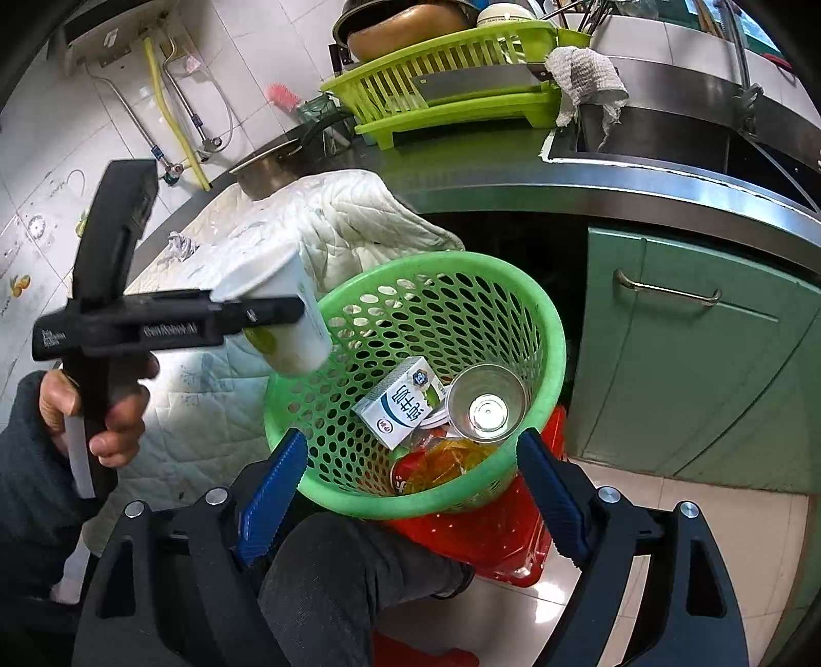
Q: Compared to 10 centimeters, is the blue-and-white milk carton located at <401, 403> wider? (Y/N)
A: N
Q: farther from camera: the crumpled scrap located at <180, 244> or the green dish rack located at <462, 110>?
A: The crumpled scrap
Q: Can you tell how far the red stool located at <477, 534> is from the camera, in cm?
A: 36.4 centimeters
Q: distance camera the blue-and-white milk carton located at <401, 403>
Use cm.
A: 37.9 centimeters
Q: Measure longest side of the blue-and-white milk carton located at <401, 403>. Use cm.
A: 10.7 centimeters
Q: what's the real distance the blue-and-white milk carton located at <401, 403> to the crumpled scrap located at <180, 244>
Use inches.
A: 25.0 inches
